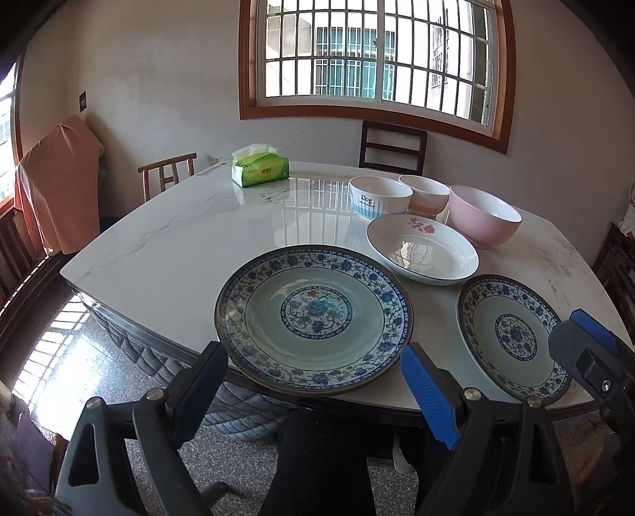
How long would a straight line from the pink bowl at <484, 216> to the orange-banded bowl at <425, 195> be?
0.124 m
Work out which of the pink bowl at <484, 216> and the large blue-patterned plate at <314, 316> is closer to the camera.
the large blue-patterned plate
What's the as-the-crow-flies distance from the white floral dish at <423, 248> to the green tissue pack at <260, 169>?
0.414 m
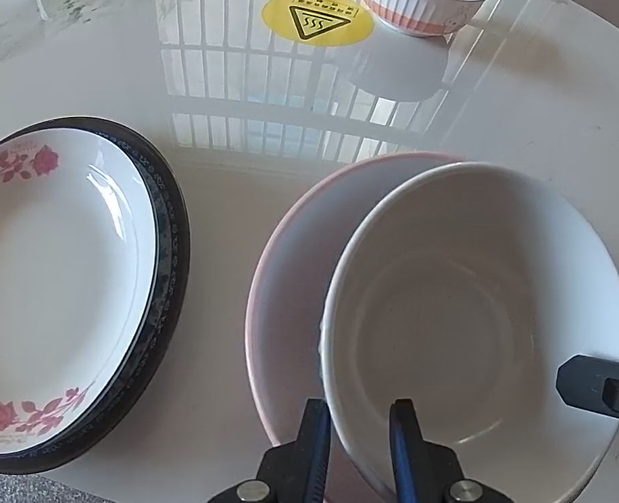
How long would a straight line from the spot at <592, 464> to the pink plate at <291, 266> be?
0.122 m
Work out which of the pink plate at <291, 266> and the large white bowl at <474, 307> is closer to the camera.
the pink plate
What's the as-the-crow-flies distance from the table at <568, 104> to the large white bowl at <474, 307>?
0.304 m
